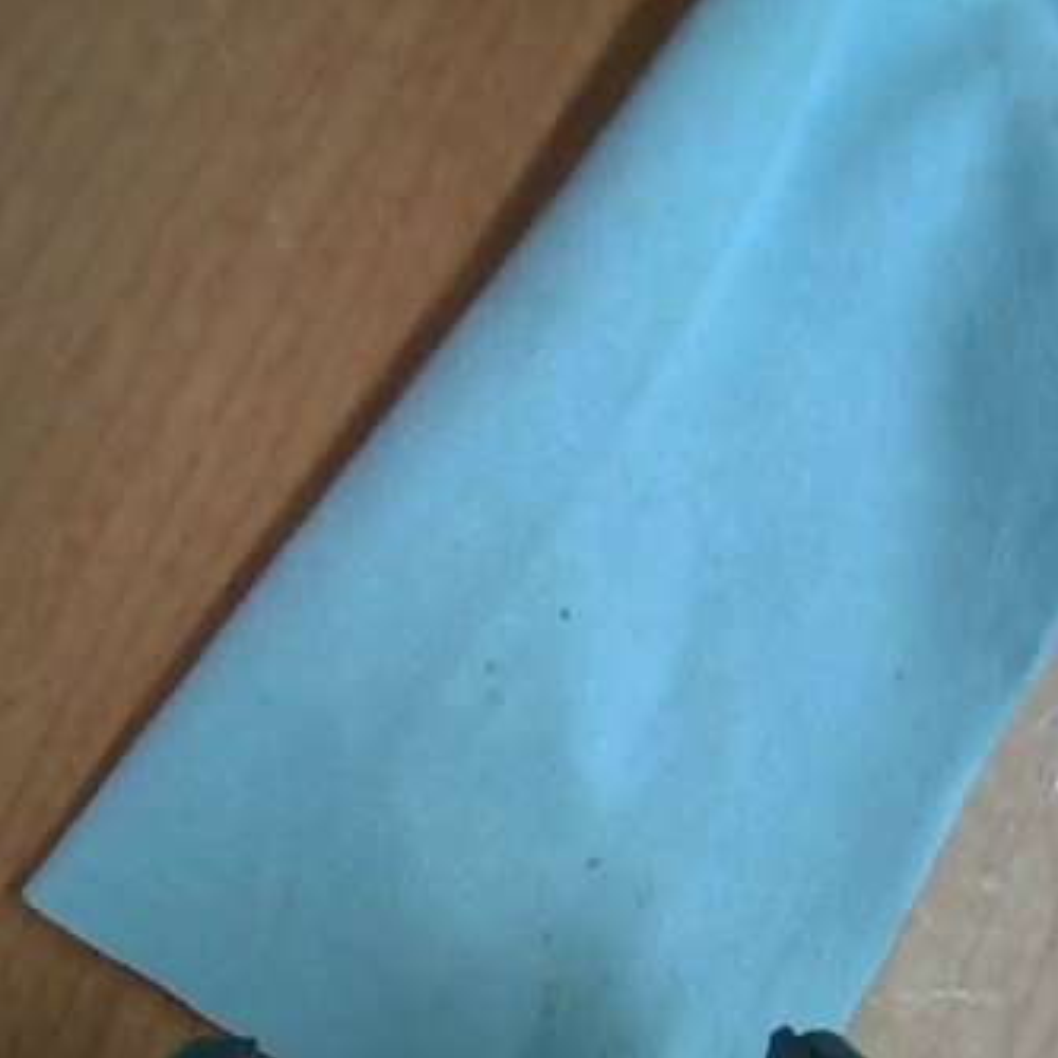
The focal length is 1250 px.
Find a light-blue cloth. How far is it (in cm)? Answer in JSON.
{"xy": [573, 764], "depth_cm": 11.9}
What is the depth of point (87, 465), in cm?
11.8
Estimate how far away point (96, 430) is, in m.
0.118
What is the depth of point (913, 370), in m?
0.125
